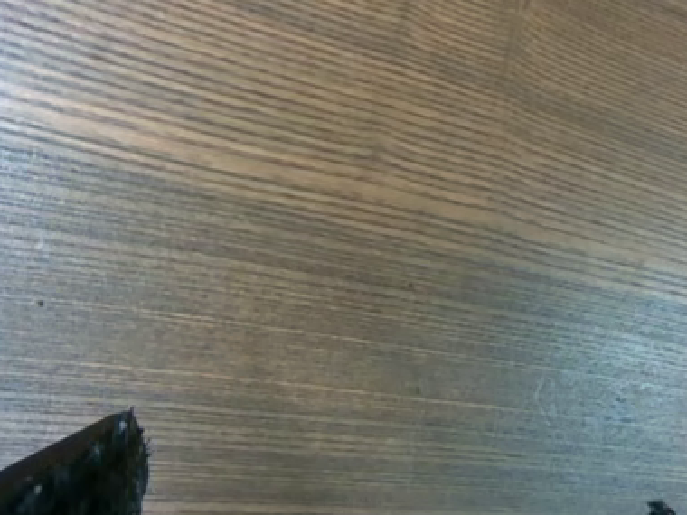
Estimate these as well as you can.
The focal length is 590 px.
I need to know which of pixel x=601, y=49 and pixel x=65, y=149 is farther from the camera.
pixel x=601, y=49
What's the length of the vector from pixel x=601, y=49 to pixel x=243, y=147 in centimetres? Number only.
12.6
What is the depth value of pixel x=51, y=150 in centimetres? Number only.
15.8
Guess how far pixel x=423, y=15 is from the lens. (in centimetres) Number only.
17.7
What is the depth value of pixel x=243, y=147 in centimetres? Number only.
16.7
